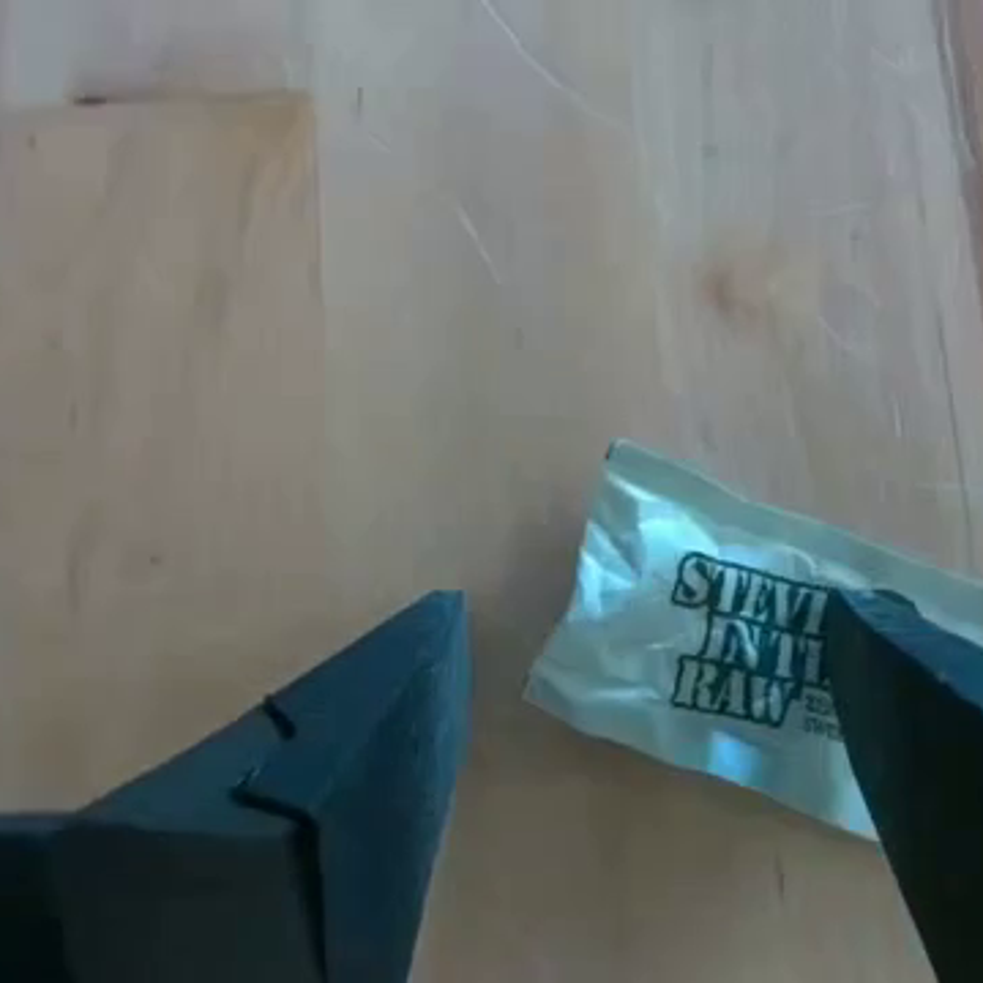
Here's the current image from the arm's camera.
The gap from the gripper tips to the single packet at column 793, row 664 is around 1.6 cm.
